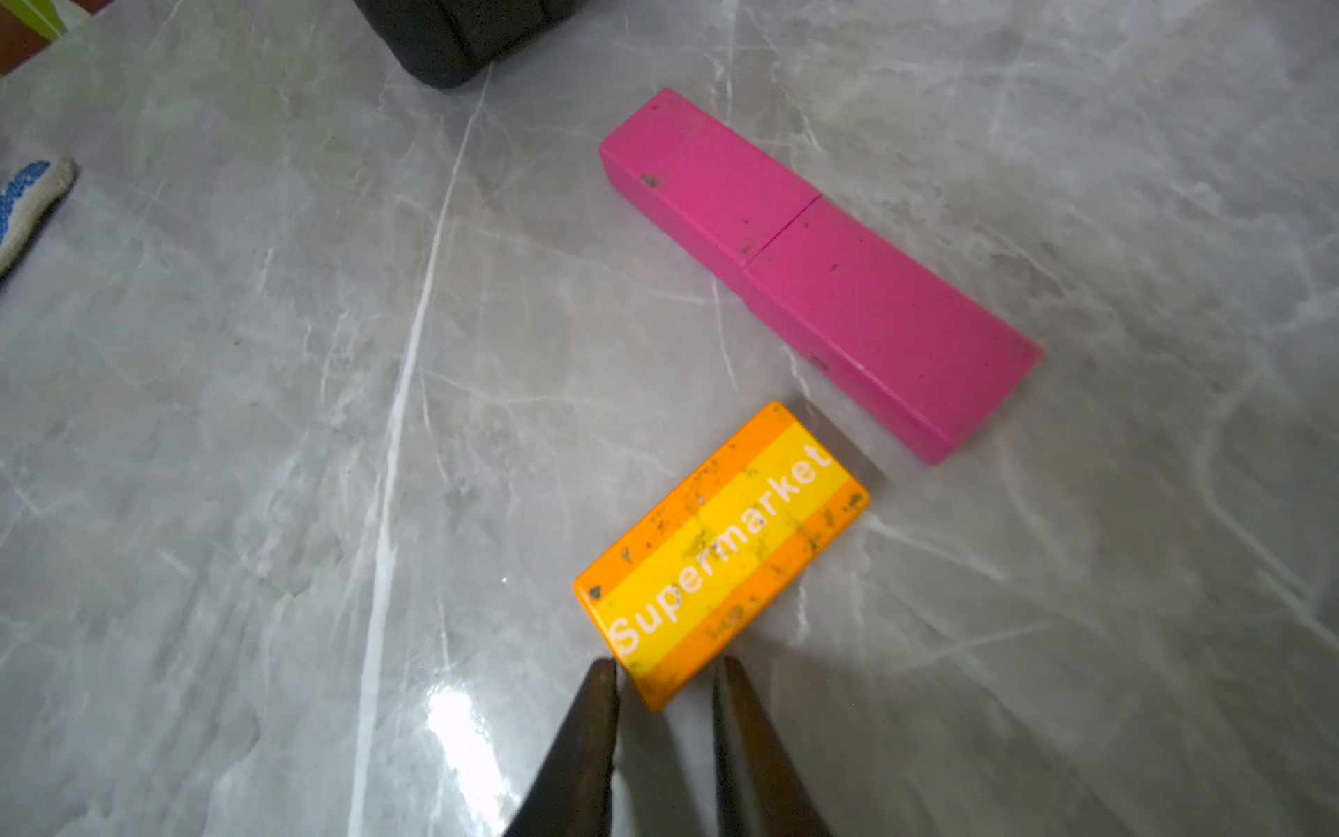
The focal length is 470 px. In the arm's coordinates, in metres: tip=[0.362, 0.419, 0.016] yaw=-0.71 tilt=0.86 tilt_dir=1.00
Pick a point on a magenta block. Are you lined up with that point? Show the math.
Magenta block: at (918, 353)
Going straight down, the gripper lands at: (668, 686)
Offset right in the image ≈ 0.055 m
Offset up in the image ≈ 0.062 m
Image right, in the arm's axes = (cos(yaw), sin(yaw)) = (cos(-0.71), sin(-0.71)) = (0.758, -0.652)
Image up, in the arm's axes = (-sin(yaw), cos(yaw)) = (0.652, 0.758)
Move = offset right × image right + offset up × image up = 0.055 × (0.758, -0.652) + 0.062 × (0.652, 0.758) = (0.082, 0.011) m
Goal = tip + move = (0.362, 0.419) + (0.082, 0.011) = (0.444, 0.430) m
Length of the move = √(0.082² + 0.011²) = 0.083 m
Lined up (within 0.02 m)? 0.083 ≥ 0.02, so no
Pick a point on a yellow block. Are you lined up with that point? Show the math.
Yellow block: at (685, 579)
Going straight down, the gripper lands at: (668, 686)
Offset right in the image ≈ 0.005 m
Offset up in the image ≈ 0.019 m
Image right, in the arm's axes = (cos(yaw), sin(yaw)) = (cos(-0.71), sin(-0.71)) = (0.758, -0.652)
Image up, in the arm's axes = (-sin(yaw), cos(yaw)) = (0.652, 0.758)
Move = offset right × image right + offset up × image up = 0.005 × (0.758, -0.652) + 0.019 × (0.652, 0.758) = (0.016, 0.011) m
Goal = tip + move = (0.362, 0.419) + (0.016, 0.011) = (0.378, 0.430) m
Length of the move = √(0.016² + 0.011²) = 0.019 m
Lined up (within 0.02 m)? 0.019 < 0.02, so yes
